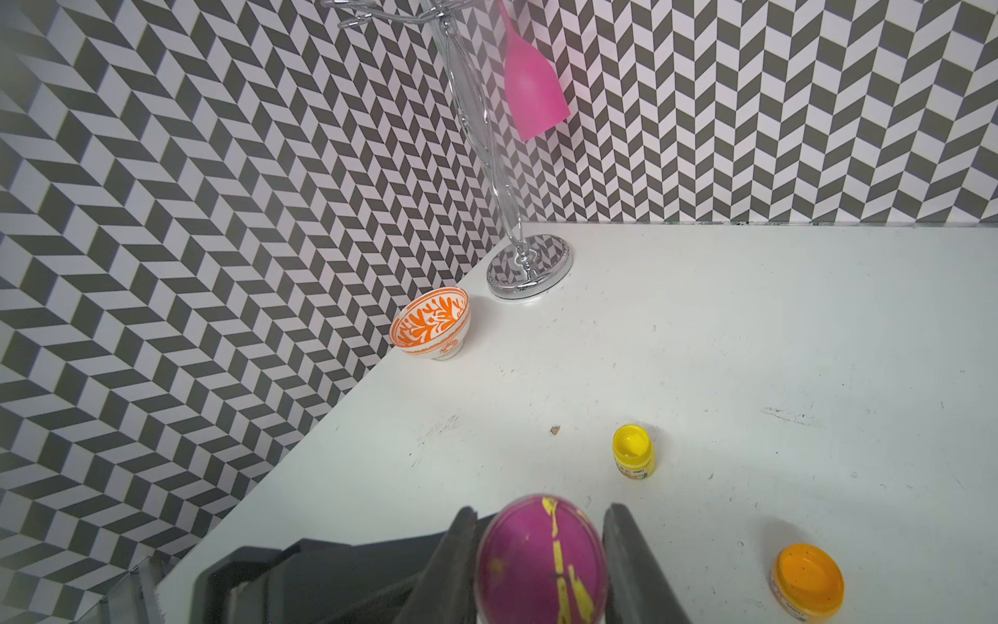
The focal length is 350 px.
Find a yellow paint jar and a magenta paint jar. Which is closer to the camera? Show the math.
Yellow paint jar: at (632, 450), depth ≈ 28.8 cm
Magenta paint jar: at (542, 562), depth ≈ 7.5 cm
Depths: 7.5 < 28.8
Answer: magenta paint jar
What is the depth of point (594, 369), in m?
0.395
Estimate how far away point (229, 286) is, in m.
0.410
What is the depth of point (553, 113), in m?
0.512
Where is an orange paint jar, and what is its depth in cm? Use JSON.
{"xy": [806, 580], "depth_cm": 20.1}
